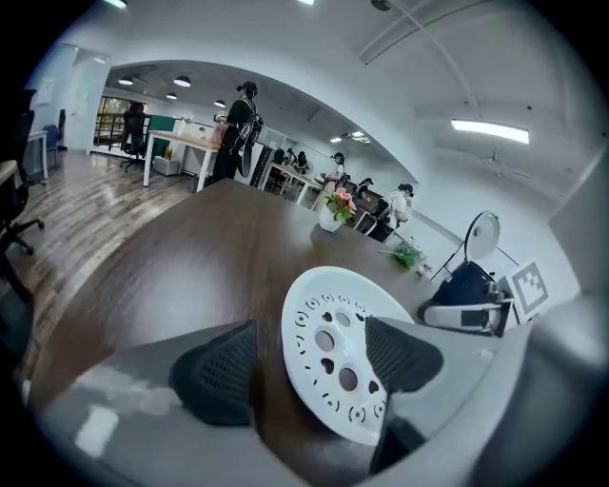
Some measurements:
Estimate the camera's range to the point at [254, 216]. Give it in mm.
It's 333 millimeters away.
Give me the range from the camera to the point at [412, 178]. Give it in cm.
Its depth is about 287.5 centimeters.
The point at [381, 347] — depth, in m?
About 0.068 meters.
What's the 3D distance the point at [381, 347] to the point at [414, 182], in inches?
Somewhere around 174.1 inches.
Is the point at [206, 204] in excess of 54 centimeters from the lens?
no
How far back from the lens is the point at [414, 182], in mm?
The camera is 3082 millimeters from the point at [414, 182].
